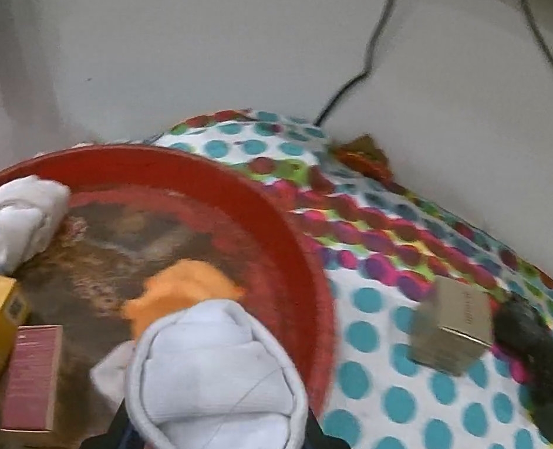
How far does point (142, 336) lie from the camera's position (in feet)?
0.302

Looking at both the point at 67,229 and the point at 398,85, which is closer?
the point at 67,229

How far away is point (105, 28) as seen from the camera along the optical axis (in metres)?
0.496

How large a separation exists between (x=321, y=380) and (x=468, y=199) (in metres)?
0.301

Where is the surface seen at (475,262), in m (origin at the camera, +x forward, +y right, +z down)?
(0.318, 0.198, 0.025)

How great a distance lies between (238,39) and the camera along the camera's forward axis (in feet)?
1.350

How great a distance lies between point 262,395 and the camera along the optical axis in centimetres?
8.3

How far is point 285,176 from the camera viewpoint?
0.334m

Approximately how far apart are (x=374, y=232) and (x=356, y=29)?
0.216 m

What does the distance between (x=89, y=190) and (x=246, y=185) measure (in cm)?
15.0

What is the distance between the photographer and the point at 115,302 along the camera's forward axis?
216 mm

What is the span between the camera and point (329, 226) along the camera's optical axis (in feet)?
1.015

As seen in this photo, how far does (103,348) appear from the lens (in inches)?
7.40

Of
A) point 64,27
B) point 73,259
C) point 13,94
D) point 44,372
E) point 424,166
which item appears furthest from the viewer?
point 13,94

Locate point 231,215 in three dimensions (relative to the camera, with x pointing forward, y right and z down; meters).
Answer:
(0.294, -0.037, -0.008)

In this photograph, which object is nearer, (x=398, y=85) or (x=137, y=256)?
(x=137, y=256)

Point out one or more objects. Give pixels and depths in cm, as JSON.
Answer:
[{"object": "sock roll", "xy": [218, 408], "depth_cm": 8.0}, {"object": "carton", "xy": [452, 335], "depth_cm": 19.4}]

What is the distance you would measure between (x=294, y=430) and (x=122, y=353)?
113 mm
